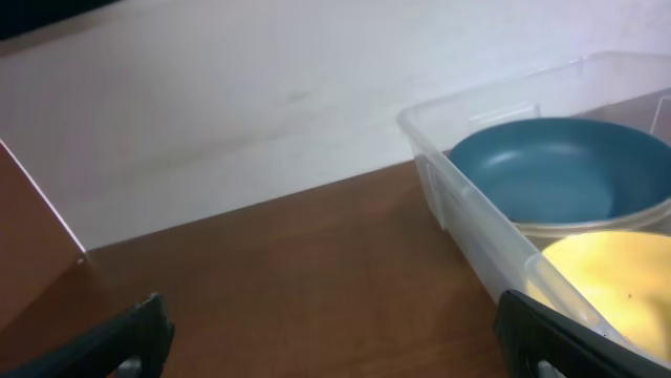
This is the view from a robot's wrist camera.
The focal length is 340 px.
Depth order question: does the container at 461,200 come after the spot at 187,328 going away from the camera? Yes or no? No.
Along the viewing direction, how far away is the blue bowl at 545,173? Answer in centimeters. About 40.5 centimeters.
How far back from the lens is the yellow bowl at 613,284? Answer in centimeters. About 24.9 centimeters.
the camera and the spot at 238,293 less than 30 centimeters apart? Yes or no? No.
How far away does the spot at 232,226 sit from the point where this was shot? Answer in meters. About 0.606 meters.
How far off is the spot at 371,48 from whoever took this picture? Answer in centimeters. About 55.4 centimeters.
